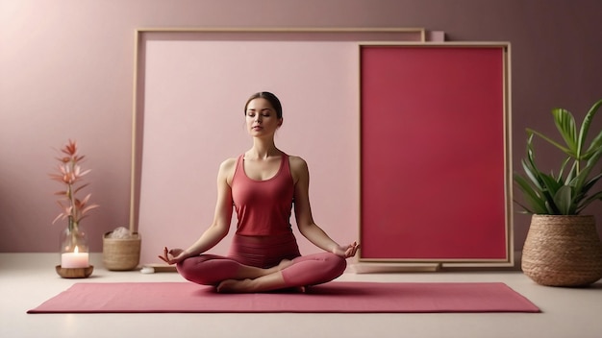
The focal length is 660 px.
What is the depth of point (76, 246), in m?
3.711
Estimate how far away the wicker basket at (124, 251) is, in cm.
391.8
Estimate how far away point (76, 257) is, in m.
3.553
